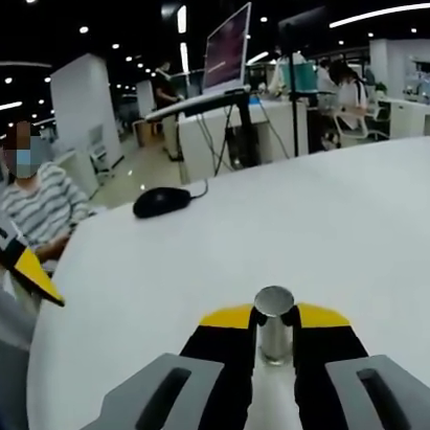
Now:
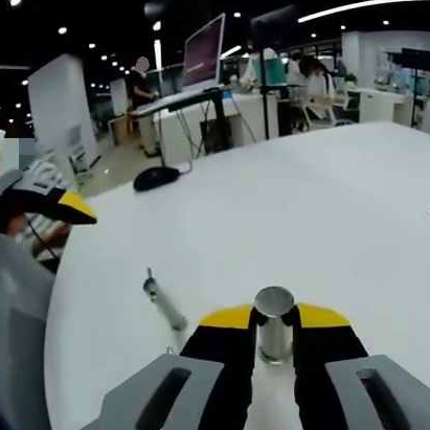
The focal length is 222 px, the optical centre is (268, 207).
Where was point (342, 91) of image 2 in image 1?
[373, 101]
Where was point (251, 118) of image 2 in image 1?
[280, 126]
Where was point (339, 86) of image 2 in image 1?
[370, 95]
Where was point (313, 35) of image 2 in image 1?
[340, 42]
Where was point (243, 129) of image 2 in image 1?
[271, 137]
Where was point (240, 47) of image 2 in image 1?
[267, 53]
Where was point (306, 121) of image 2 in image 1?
[336, 131]
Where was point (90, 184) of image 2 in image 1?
[111, 185]
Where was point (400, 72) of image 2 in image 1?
[429, 81]
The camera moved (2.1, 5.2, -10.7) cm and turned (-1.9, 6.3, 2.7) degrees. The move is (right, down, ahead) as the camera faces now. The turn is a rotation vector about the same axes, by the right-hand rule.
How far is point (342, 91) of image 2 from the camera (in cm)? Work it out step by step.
Match in image 1: (373, 101)
Lens distortion: too large to triangulate
Depth by eye ≈ 316.6 cm
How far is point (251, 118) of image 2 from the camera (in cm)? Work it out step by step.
Match in image 1: (280, 126)
Lens distortion: too large to triangulate
Depth by eye ≈ 195.3 cm
